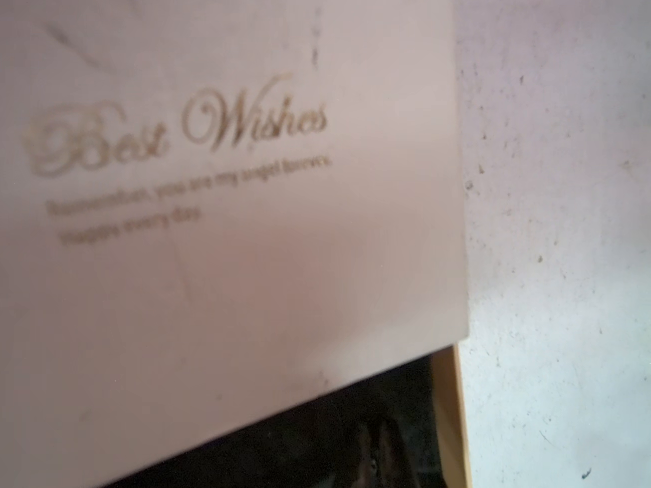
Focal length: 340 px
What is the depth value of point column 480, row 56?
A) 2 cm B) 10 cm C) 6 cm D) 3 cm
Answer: B
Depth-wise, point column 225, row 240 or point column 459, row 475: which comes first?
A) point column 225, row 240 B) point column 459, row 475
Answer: A
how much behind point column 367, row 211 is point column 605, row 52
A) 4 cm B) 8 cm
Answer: A
